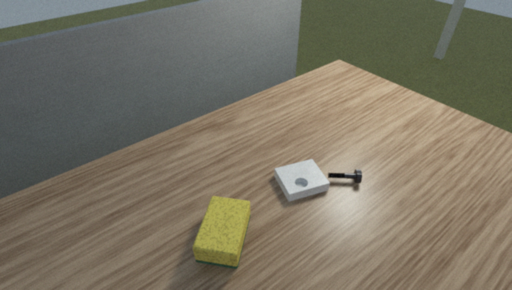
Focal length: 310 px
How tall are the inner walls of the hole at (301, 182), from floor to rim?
Around 1.0 centimeters
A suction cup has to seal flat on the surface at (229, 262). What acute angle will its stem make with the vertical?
Around 89 degrees
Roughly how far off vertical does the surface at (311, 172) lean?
Around 90 degrees
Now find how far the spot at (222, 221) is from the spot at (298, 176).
Around 15.9 centimeters
